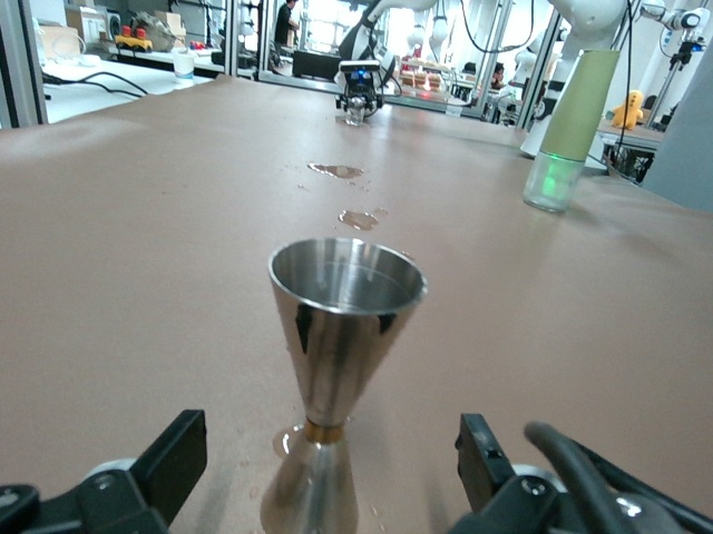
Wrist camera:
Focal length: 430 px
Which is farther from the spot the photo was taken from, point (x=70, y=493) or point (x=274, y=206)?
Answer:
Point (x=274, y=206).
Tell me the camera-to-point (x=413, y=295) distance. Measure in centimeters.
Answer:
Roughly 13.4cm.
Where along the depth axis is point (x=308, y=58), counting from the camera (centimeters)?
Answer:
Roughly 217.2cm.
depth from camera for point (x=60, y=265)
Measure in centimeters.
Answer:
Roughly 32.1cm.
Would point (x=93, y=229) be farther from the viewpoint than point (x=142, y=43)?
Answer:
No.
